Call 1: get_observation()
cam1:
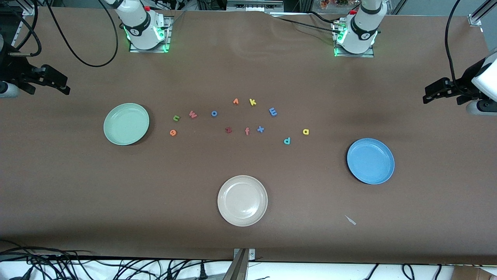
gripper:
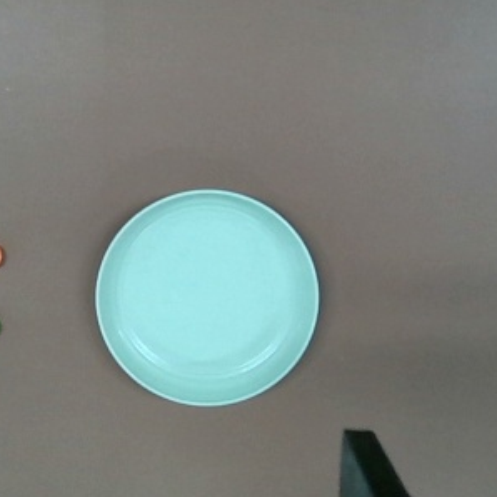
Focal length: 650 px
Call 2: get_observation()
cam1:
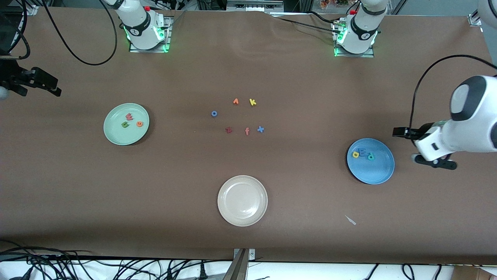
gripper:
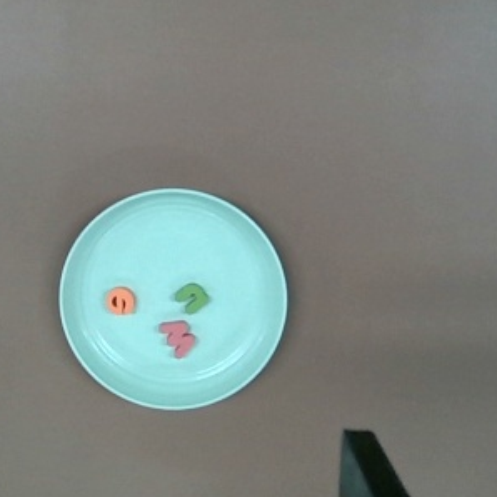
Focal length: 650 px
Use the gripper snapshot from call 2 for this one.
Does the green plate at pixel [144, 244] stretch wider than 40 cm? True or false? false
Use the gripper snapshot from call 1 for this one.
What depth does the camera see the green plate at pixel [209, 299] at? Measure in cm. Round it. 59
